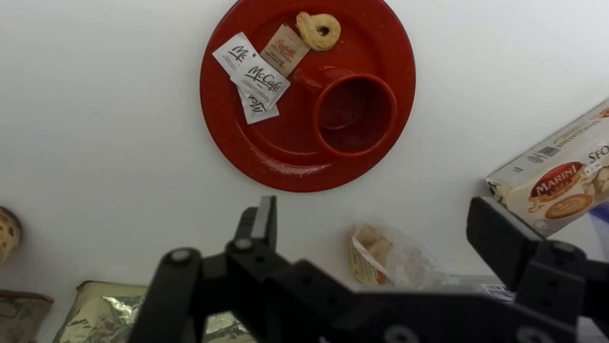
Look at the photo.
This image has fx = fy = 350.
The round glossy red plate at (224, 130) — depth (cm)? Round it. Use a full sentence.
In camera coordinates, the round glossy red plate at (224, 130) has a depth of 42 centimeters.

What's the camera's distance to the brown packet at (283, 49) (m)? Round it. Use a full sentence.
The range from the camera to the brown packet at (283, 49) is 0.41 meters.

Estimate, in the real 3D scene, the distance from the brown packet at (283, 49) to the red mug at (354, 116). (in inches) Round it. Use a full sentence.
The direct distance between the brown packet at (283, 49) and the red mug at (354, 116) works out to 5 inches.

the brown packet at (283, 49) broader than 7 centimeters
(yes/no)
No.

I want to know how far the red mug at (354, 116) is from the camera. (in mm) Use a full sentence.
Relative to the camera, the red mug at (354, 116) sits at a depth of 452 millimeters.

